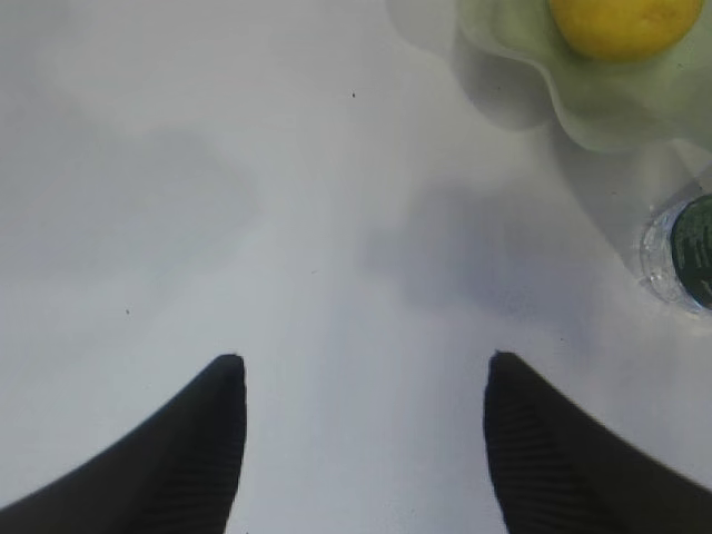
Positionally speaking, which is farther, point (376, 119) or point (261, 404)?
point (376, 119)

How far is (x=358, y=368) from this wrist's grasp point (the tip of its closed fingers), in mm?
136

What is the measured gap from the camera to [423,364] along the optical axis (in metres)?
0.26

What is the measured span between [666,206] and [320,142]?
17.5 cm

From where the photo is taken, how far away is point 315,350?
9.99 inches

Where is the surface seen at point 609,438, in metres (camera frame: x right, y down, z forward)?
(0.039, 0.029, 0.085)

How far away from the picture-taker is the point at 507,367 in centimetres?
10.9

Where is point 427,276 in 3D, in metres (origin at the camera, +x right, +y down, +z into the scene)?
(0.034, 0.013, 0.263)

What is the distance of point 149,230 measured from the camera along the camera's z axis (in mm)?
256

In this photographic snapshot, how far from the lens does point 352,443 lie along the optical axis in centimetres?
24.9

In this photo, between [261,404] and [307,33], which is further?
[307,33]

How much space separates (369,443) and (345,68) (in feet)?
0.59

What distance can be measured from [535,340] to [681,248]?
0.243ft

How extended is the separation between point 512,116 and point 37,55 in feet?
0.76

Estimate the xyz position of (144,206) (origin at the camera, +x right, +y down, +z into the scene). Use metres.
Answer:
(-0.099, -0.020, 0.257)

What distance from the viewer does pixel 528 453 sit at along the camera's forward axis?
0.10m

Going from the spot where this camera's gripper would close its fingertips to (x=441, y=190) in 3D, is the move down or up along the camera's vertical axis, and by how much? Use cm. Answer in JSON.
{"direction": "up", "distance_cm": 6.0}

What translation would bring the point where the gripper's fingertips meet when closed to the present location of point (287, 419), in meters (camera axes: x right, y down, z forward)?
(-0.033, 0.046, 0.128)

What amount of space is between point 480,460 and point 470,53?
7.80 inches

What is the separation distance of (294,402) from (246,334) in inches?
1.49

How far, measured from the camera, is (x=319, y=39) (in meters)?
0.28

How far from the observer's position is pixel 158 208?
25.8 centimetres

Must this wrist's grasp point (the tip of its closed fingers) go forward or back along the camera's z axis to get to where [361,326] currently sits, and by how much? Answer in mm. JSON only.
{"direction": "forward", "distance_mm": 136}

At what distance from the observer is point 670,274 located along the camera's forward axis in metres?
0.25
